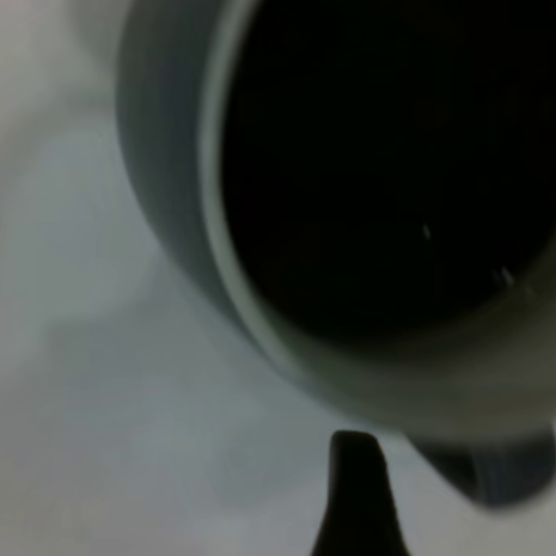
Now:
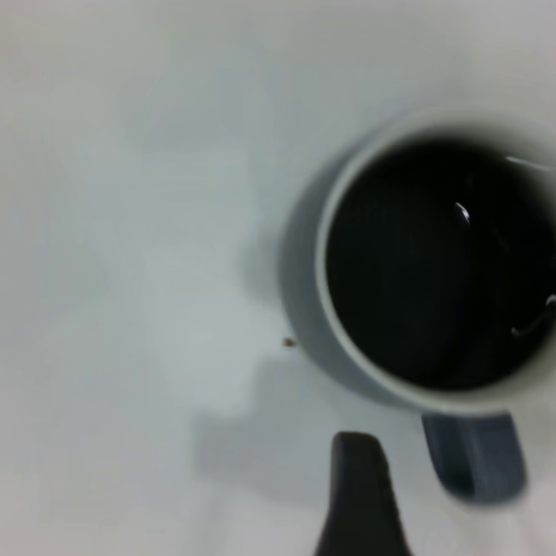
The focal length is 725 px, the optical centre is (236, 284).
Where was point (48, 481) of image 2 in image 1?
out of view
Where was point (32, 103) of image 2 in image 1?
out of view
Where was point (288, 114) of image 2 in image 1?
out of view
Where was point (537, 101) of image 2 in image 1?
out of view
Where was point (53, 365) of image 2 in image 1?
out of view
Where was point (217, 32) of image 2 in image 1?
out of view
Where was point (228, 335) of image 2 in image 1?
out of view
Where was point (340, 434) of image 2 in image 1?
on the gripper
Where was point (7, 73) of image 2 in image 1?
out of view
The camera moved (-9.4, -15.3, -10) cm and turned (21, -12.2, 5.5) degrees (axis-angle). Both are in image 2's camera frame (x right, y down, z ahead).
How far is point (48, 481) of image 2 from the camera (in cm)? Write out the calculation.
In image 1: out of view, so can't triangulate
Estimated depth ≈ 29.2 cm
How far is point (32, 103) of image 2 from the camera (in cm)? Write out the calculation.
In image 1: out of view, so can't triangulate
Estimated depth ≈ 29.3 cm
